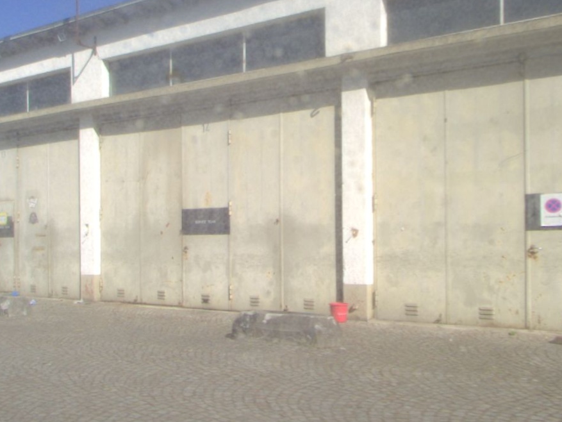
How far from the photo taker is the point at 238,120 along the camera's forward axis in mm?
11185

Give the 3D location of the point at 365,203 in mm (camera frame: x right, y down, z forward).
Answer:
(1289, -105, 9781)

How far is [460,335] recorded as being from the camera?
8691 mm

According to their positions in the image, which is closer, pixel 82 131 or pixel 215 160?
pixel 215 160

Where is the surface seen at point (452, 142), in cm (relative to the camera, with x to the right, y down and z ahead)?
(244, -94, 924)

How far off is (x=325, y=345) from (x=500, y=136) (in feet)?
12.5

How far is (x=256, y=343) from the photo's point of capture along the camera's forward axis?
7.90 m

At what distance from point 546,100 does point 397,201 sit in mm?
2389

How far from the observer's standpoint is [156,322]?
1017 centimetres

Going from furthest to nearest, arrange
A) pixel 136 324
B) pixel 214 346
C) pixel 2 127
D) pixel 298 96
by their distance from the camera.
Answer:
pixel 2 127 > pixel 298 96 > pixel 136 324 > pixel 214 346

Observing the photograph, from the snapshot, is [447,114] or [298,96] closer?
[447,114]

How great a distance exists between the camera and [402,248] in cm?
959

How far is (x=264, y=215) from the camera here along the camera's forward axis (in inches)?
426

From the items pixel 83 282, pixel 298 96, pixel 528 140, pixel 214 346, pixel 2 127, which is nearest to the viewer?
pixel 214 346

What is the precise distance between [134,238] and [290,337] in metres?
5.69

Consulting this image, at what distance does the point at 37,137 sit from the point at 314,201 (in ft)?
23.7

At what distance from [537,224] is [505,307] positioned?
46.0 inches

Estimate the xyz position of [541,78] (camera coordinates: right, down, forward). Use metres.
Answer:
(3.47, -1.69, 8.68)

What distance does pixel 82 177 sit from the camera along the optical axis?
1298 centimetres

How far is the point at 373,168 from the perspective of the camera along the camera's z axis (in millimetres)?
9867

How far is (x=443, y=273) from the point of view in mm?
9243

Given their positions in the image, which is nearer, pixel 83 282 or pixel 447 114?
pixel 447 114

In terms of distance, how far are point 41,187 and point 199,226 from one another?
460 centimetres
